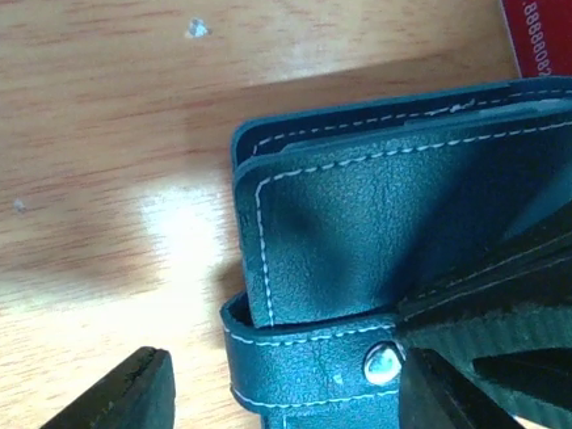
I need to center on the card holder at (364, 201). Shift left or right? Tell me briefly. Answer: Easy: right.
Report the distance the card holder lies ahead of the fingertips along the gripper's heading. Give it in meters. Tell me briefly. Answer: Around 0.013 meters to go.
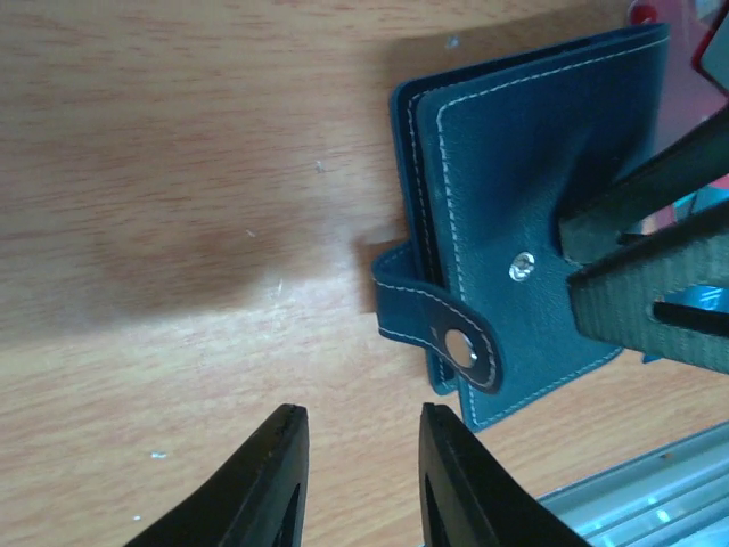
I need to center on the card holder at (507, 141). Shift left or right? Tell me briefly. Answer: Easy: right.
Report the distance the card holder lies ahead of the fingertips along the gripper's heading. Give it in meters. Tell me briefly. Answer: Around 0.037 meters to go.
